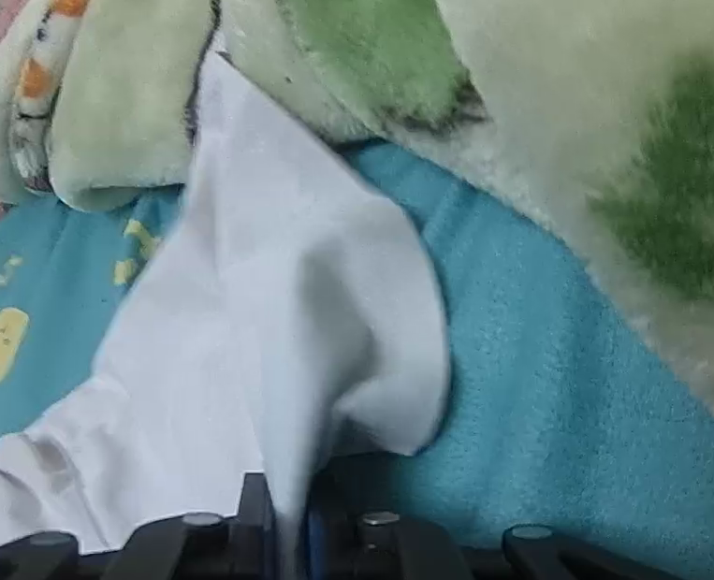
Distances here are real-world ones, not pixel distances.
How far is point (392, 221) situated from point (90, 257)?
279 millimetres

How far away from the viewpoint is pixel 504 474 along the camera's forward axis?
0.431 feet

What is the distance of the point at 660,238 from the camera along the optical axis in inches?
3.36

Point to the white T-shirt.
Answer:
(269, 265)

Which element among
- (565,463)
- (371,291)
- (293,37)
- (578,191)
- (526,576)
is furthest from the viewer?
(293,37)

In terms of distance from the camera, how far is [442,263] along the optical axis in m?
0.167

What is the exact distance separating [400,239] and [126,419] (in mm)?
109

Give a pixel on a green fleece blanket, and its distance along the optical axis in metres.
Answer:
(692, 49), 0.072 metres

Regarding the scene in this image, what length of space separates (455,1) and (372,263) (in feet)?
0.206

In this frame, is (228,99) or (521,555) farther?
(228,99)

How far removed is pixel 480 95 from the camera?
0.122 m

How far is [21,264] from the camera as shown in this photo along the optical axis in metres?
0.505

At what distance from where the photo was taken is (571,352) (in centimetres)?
13.5

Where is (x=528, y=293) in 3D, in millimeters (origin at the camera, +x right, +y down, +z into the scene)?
(38, 0, 151)

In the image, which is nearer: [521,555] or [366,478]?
[521,555]

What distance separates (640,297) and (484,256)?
72 mm

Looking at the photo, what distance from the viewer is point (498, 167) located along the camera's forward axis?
0.143m

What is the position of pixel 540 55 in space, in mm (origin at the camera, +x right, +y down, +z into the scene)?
(28, -35, 98)

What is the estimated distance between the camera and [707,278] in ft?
0.259
